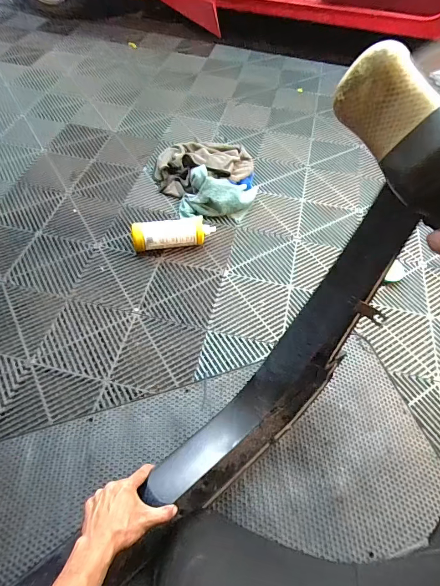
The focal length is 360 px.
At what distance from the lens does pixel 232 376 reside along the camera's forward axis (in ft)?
2.789

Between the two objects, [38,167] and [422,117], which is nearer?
[422,117]

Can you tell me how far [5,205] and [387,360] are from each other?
1.243m

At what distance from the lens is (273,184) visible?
1.265 m

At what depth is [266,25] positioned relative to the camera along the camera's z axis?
72.79 inches

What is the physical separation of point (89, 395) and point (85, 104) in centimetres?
126.6

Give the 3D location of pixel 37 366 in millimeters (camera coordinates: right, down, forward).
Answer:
(-440, 177, 861)

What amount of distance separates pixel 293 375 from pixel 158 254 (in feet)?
1.964

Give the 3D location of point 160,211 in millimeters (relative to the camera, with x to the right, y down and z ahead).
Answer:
(-196, -269, 1179)

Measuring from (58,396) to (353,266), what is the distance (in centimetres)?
69.6

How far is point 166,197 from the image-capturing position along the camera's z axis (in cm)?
120.3

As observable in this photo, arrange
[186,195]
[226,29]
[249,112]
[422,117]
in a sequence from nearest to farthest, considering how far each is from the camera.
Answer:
[422,117] → [186,195] → [249,112] → [226,29]

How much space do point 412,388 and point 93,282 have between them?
34.51 inches

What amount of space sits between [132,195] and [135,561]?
101.2 centimetres

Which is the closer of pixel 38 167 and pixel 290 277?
pixel 290 277

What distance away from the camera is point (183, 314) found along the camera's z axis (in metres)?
0.954

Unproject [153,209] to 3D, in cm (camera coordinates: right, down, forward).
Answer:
(-22.1, -27.8, 118.3)

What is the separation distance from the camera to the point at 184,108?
154.2 centimetres

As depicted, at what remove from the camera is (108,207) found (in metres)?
1.180

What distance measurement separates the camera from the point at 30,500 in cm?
69.5

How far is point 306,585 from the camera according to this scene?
469mm

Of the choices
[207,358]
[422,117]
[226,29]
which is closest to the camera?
[422,117]

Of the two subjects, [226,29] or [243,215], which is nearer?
[243,215]
